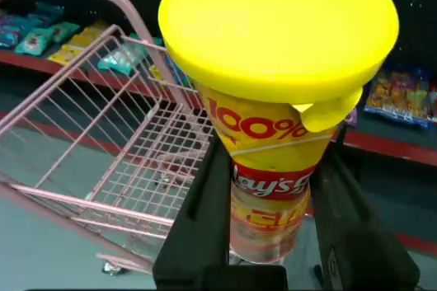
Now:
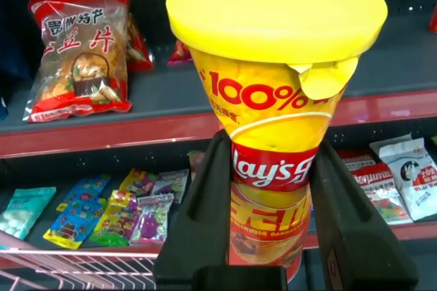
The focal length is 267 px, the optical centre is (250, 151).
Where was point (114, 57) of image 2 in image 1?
out of view
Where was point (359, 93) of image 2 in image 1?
out of view
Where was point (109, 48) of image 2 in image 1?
out of view
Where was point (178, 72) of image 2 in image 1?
out of view
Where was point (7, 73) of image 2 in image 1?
out of view
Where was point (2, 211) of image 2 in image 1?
[113, 50]
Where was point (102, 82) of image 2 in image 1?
out of view
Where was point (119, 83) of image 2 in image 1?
out of view
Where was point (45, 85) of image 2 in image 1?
out of view
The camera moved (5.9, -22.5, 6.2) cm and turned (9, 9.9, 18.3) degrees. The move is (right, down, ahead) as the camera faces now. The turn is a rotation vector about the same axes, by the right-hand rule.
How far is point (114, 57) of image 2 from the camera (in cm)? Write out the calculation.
Same point in image 1: out of view, so can't triangulate
Estimated depth ≈ 45.1 cm
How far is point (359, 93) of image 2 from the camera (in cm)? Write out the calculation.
Same point in image 1: out of view, so can't triangulate
Estimated depth ≈ 39.4 cm
